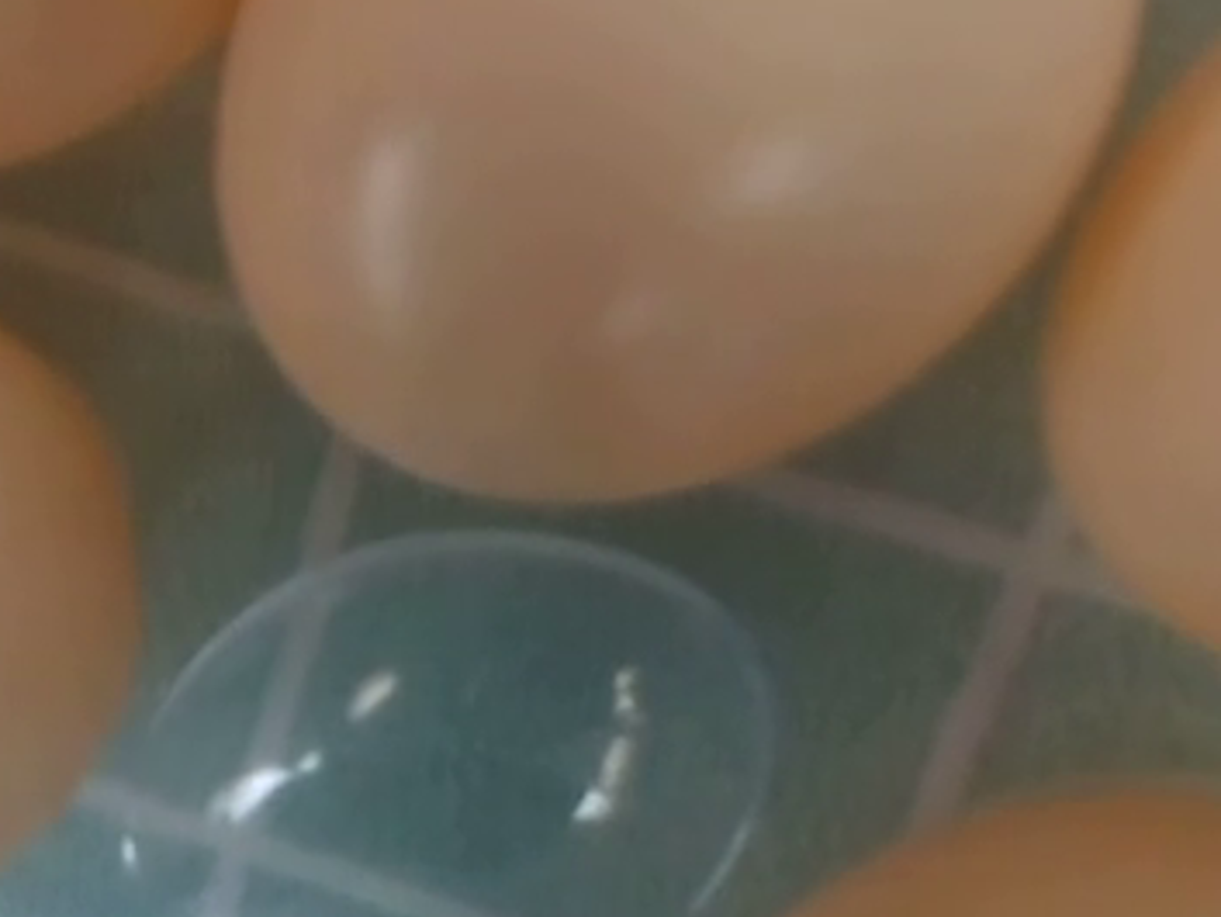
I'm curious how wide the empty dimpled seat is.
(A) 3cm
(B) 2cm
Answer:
(A)
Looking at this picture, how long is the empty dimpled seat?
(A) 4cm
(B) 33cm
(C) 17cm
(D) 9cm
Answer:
(A)
